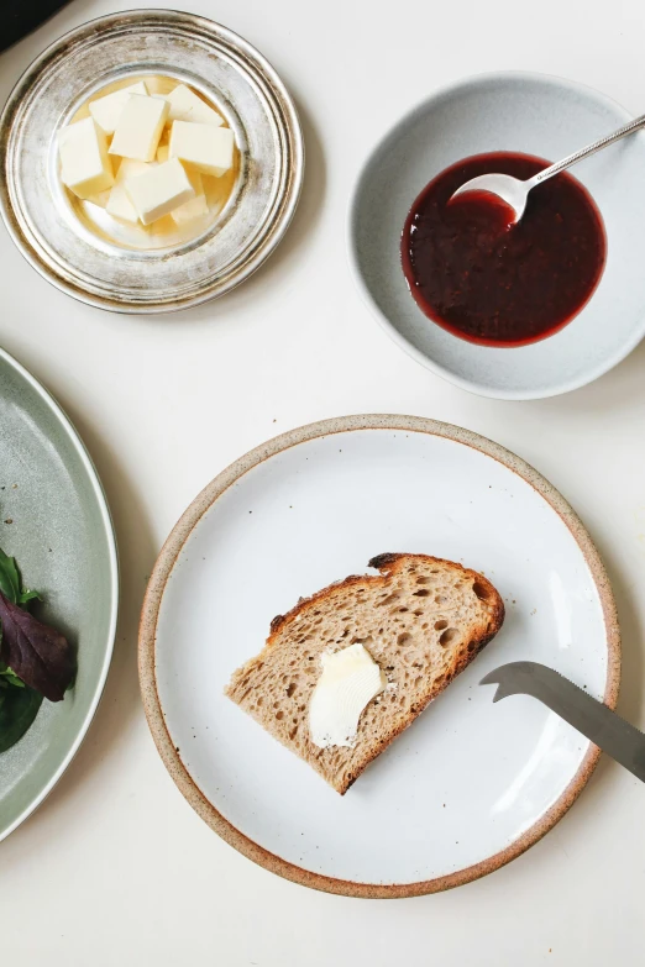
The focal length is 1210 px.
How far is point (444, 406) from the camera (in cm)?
56.1
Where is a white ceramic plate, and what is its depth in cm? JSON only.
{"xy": [462, 735], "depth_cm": 54.4}
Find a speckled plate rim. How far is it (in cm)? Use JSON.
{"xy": [153, 618], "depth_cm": 54.2}
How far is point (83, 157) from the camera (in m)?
0.54
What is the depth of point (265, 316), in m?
0.56
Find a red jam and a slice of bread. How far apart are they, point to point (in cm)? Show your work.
Red jam: at (503, 253), depth: about 52.3 cm
Slice of bread: at (392, 631), depth: about 54.5 cm
Gap across the image: about 17.2 cm
Depth gap = 54.5 - 52.3 = 2.2 cm
Distance = sqrt(gap across the image^2 + depth gap^2) = sqrt(17.2^2 + 2.2^2) = 17.3 cm
